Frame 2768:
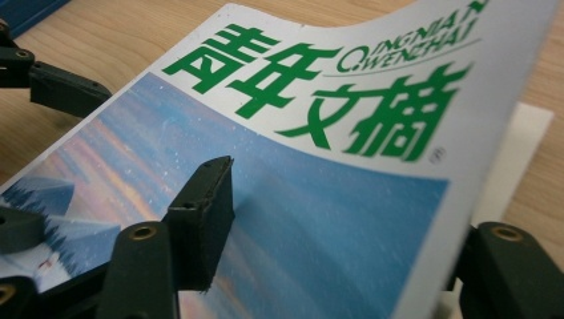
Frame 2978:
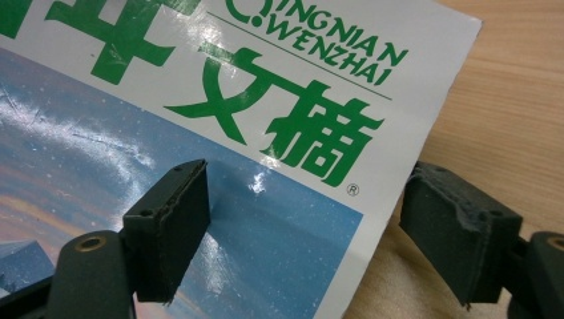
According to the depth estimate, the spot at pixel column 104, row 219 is 101 millimeters from the camera.
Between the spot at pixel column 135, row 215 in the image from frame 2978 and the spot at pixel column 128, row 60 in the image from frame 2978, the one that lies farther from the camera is the spot at pixel column 128, row 60 in the image from frame 2978.
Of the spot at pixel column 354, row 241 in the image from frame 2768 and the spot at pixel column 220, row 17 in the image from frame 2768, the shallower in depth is the spot at pixel column 354, row 241 in the image from frame 2768.
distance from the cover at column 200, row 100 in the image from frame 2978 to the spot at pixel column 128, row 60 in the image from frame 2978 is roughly 35 millimeters
